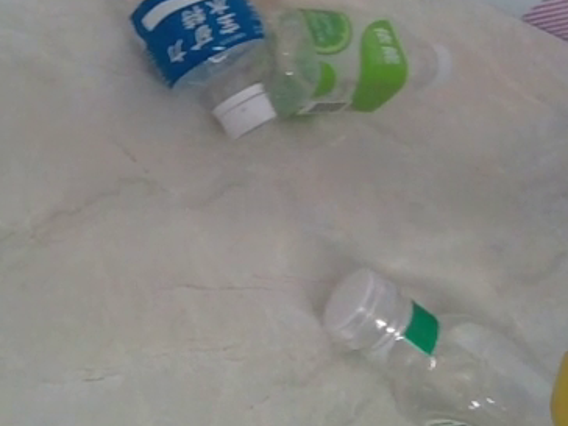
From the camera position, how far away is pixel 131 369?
288 millimetres

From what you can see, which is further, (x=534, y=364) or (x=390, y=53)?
(x=534, y=364)

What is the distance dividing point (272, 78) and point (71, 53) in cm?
11.4

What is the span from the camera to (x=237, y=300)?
1.079 ft

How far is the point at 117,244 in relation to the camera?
304 millimetres

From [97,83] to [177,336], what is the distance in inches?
5.63

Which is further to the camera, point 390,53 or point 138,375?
point 390,53

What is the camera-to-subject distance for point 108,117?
325 mm

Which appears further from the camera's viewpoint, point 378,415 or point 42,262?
point 378,415

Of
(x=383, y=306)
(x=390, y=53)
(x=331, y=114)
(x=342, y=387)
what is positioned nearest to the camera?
(x=383, y=306)

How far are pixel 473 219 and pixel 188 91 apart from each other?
0.754 feet

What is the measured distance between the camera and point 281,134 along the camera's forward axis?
385mm

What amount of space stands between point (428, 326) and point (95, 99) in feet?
0.70

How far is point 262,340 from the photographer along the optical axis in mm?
329

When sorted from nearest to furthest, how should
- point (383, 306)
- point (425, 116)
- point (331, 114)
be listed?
1. point (383, 306)
2. point (331, 114)
3. point (425, 116)

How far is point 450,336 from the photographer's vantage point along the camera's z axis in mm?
357

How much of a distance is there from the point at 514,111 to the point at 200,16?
0.33m

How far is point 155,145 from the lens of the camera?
0.34m

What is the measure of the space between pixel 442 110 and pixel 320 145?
0.437ft

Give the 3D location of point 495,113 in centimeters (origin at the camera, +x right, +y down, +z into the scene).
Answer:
(17.6, -8.4, 51.7)

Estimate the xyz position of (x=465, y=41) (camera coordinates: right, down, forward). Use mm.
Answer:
(159, -150, 535)

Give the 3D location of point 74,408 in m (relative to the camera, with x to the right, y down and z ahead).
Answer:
(-0.091, 0.085, 0.269)

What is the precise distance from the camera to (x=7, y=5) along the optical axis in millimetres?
316
